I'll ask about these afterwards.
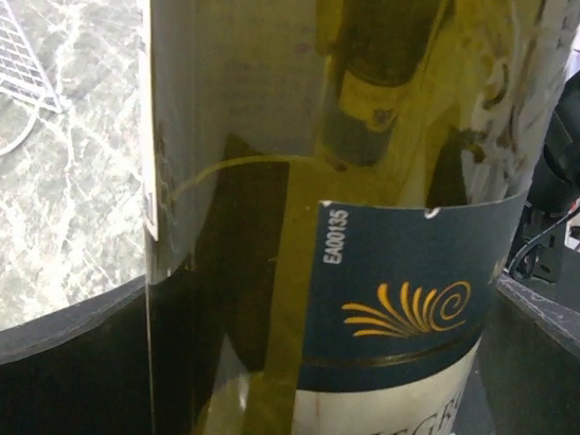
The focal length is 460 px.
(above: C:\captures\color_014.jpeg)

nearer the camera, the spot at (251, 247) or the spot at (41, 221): The spot at (251, 247)
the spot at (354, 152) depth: 6.7 centimeters
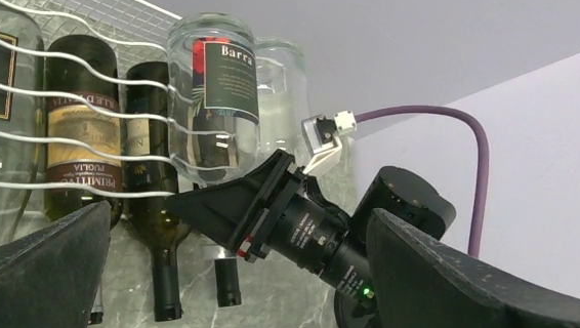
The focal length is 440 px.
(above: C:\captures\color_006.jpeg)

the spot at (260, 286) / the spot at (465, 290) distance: 58.6 centimeters
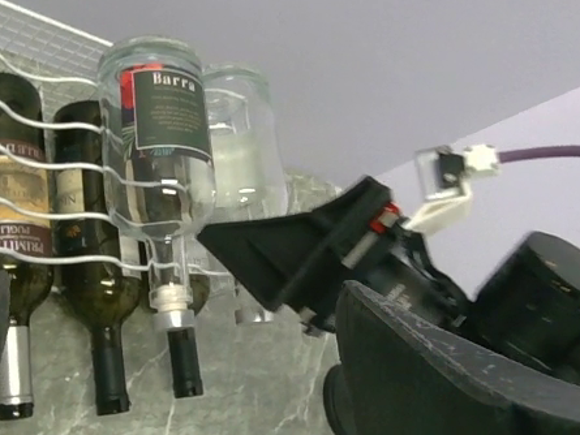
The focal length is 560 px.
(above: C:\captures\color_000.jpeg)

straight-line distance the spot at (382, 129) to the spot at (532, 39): 22.5 centimeters
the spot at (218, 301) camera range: 68.6 centimeters
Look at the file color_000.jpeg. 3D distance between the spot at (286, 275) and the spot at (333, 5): 36.8 centimeters
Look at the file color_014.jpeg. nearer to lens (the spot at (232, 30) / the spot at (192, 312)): The spot at (232, 30)
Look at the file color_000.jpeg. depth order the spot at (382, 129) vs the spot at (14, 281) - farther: The spot at (382, 129)
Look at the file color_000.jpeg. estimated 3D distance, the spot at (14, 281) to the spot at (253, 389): 35.1 centimeters
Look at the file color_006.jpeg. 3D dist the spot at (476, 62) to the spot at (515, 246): 31.9 centimeters
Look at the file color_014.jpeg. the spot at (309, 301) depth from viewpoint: 7.6 centimeters
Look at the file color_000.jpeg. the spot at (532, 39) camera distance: 72.7 centimeters
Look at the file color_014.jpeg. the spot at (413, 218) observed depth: 7.1 centimeters
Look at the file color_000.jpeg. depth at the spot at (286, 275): 35.0 centimeters
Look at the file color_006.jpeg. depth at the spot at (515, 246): 77.6 centimeters
